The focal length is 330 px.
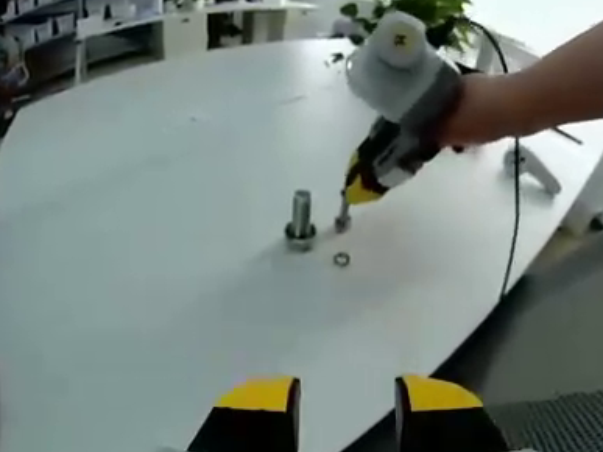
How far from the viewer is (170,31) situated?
2.589m

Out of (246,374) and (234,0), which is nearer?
(246,374)

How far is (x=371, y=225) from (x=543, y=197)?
36.8 centimetres

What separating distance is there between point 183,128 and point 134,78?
0.499 metres

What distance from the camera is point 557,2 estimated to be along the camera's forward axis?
4.660 ft

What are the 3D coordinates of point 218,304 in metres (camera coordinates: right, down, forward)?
(-0.084, 0.078, 0.319)

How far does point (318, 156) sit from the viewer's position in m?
0.532

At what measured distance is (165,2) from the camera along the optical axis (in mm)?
2796

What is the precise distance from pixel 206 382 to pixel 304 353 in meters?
0.093

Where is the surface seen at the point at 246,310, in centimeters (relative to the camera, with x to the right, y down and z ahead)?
(-5.4, 8.2, 31.5)

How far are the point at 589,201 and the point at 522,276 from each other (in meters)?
2.219

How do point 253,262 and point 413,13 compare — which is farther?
point 413,13

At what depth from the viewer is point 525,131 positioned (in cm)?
21.1

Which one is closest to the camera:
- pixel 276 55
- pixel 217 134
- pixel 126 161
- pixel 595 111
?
pixel 595 111

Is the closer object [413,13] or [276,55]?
[413,13]

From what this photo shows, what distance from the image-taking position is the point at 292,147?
1.816 ft

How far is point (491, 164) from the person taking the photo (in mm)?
565

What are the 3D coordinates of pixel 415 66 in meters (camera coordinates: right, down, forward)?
(0.076, -0.112, 0.202)

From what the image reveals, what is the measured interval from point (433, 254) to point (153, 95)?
0.755m

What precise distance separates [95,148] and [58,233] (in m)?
0.238

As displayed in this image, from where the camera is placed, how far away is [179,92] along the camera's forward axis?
29.89 inches

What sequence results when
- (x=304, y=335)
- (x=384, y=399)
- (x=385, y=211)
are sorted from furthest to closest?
(x=385, y=211) → (x=304, y=335) → (x=384, y=399)

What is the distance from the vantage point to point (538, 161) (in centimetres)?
48.7
